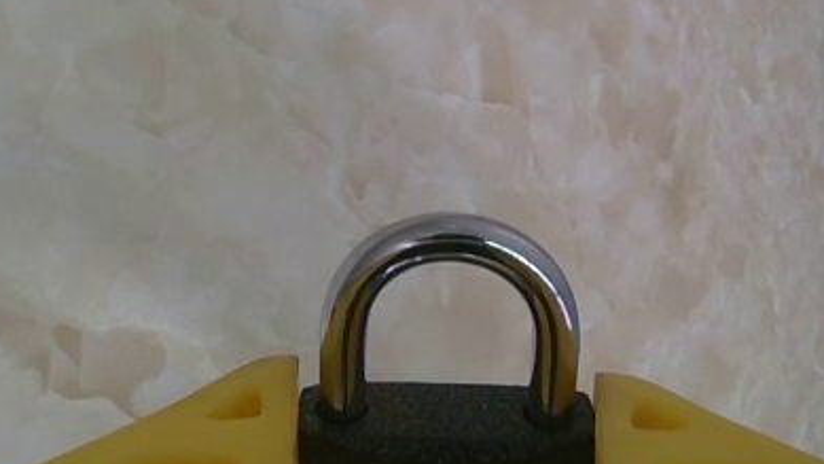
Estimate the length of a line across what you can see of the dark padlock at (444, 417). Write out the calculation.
True span ≈ 2.9 cm
Edge pixels: (299, 417), (594, 417)
Span in the image = 594 − 299 = 295 px
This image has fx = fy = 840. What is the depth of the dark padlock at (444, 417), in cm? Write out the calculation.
Depth = focal length × true span ÷ span in the image = 840 × 2.9 ÷ 295 = 8.3 cm
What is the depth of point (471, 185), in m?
0.368
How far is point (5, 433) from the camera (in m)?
0.247
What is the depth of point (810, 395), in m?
0.617
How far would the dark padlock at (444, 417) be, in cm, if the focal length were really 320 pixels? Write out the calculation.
Depth = focal length × true span ÷ span in the image = 320 × 2.9 ÷ 295 = 3.1 cm
